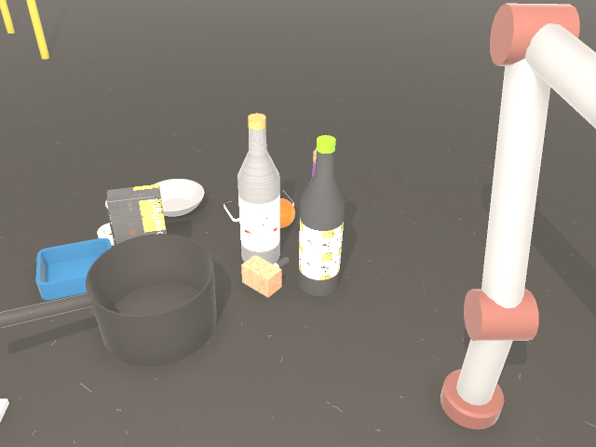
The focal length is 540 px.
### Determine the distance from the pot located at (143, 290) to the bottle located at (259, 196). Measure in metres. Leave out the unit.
0.276

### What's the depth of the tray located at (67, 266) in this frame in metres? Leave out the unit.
1.043

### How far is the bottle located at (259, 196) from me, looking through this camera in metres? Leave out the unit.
0.958

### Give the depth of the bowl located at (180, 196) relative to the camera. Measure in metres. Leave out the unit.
1.243

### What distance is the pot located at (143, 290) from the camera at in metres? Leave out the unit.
0.993

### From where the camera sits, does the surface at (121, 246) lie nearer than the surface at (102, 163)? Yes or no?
Yes

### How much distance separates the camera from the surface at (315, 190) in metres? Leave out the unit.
0.881

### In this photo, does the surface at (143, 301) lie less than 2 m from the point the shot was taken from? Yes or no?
Yes

